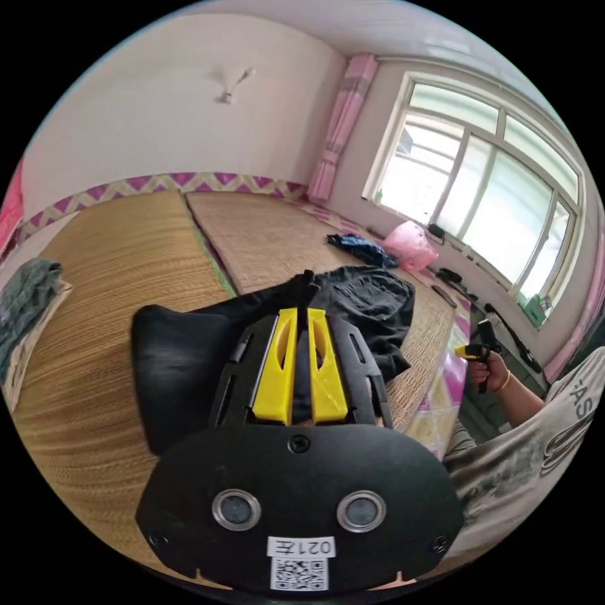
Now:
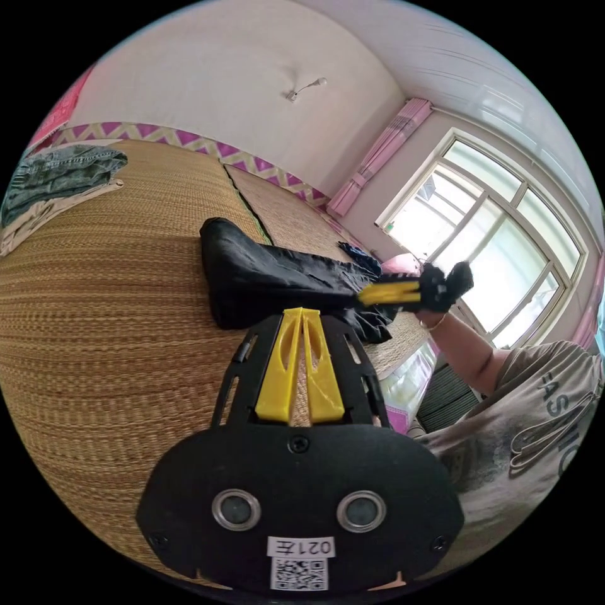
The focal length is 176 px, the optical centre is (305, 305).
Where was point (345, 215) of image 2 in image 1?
[328, 198]
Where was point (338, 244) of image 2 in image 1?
[327, 239]
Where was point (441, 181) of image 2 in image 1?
[416, 131]
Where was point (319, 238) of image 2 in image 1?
[302, 242]
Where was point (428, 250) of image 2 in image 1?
[428, 208]
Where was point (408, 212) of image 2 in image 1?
[393, 172]
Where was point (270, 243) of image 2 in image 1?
[233, 293]
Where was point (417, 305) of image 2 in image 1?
moved
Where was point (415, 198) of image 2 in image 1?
[396, 156]
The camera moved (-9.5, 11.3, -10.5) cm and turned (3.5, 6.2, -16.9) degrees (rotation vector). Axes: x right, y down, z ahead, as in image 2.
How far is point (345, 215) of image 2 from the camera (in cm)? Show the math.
In image 1: (328, 198)
Lens distortion: too large to triangulate
Depth ≈ 206.2 cm
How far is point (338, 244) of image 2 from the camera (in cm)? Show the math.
In image 1: (327, 239)
Lens distortion: small
Without the rotation = (327, 239) rotated by (-3.5, -6.2, 16.9) degrees = (324, 258)
Disparity in x = 324 - 338 = -14 px
Pixels from centre = 324 - 305 = 19 px
Depth = (focal length × move right - pixels from centre × move ahead) / disparity = (176 × (-9.5) - 19 × (-10.5)) / (-14) = (-1672 - (-199.5)) / (-14) = -1472.5 / (-14) = 105.2 cm
